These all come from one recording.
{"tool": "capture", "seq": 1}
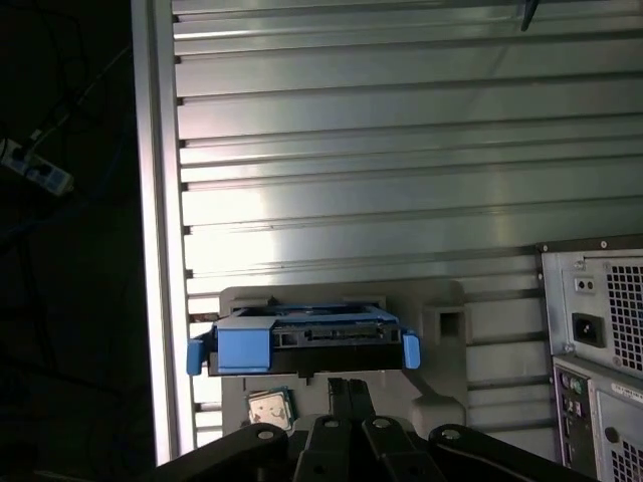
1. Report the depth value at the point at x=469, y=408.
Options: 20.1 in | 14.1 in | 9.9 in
14.1 in
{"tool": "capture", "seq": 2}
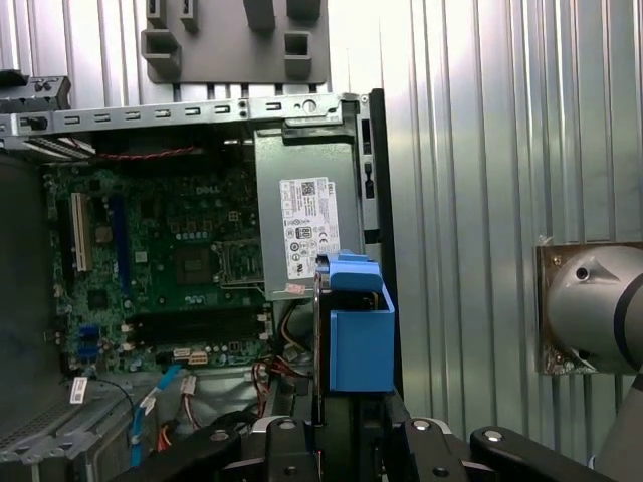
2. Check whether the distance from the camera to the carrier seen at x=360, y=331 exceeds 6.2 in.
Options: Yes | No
No
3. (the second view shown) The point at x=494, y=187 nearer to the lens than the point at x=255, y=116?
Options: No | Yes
No
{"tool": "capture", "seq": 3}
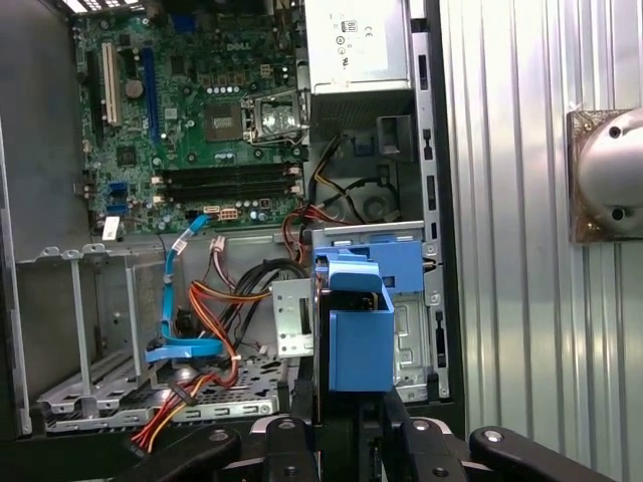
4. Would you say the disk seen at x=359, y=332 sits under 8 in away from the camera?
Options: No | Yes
Yes
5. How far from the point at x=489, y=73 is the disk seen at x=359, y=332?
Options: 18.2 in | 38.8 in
18.2 in
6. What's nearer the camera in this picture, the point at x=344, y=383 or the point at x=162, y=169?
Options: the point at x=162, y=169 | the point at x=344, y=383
the point at x=344, y=383
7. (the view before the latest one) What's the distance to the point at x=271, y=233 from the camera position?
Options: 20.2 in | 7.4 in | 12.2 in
12.2 in
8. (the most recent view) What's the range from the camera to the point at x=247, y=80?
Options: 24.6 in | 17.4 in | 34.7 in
17.4 in
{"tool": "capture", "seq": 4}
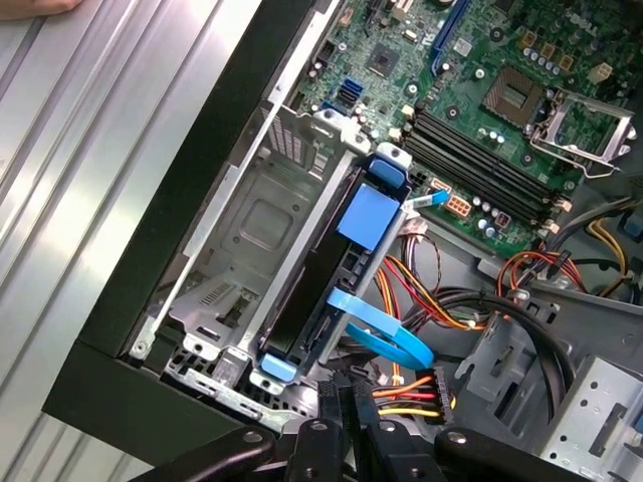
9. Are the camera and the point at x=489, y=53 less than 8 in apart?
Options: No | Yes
No
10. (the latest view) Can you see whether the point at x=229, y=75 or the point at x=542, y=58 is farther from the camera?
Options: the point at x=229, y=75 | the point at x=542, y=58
the point at x=542, y=58
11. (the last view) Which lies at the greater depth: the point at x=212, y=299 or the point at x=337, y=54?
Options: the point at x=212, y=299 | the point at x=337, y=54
the point at x=337, y=54
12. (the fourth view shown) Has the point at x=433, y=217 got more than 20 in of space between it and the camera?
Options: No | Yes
No
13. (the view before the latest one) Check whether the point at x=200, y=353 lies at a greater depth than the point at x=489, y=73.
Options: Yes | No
No
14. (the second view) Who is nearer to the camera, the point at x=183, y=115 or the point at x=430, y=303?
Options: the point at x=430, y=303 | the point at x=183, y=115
the point at x=183, y=115
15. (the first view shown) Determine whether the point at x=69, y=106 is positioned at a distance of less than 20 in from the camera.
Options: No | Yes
No
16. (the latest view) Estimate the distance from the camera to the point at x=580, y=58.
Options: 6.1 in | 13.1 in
13.1 in
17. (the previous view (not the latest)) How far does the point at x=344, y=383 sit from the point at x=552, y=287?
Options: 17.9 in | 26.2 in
17.9 in
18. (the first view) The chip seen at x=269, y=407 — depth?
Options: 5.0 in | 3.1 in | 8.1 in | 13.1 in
13.1 in
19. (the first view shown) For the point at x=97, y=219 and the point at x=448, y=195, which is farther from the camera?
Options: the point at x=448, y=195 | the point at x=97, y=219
the point at x=97, y=219
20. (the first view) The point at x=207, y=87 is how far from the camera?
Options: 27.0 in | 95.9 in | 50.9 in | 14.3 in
14.3 in
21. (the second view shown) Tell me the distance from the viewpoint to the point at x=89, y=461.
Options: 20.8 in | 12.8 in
12.8 in
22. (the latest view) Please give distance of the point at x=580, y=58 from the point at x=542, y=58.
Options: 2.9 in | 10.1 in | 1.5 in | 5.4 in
1.5 in
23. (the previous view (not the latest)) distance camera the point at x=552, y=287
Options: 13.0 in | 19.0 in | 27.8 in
19.0 in
